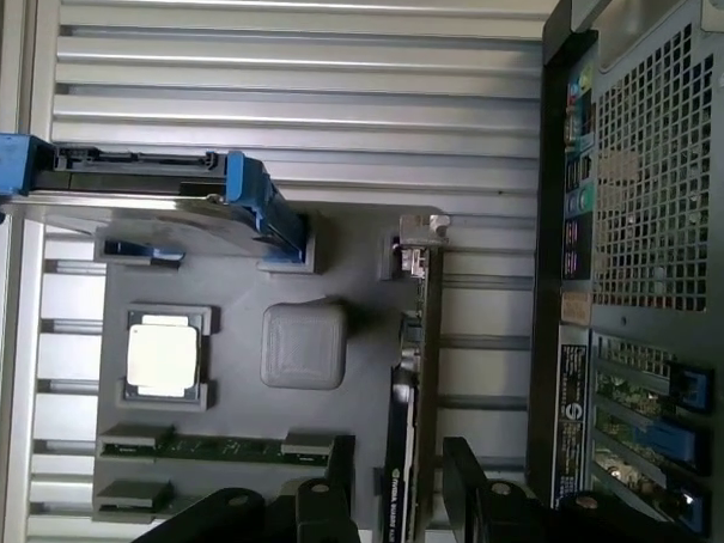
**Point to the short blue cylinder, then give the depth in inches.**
No short blue cylinder in view, so I can't say.

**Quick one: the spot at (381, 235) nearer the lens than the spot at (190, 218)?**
no

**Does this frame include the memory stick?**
yes

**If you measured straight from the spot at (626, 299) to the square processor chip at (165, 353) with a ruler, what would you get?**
Close to 10.0 in.

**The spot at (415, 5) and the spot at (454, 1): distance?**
About 1.0 in, straight-line.

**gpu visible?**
yes

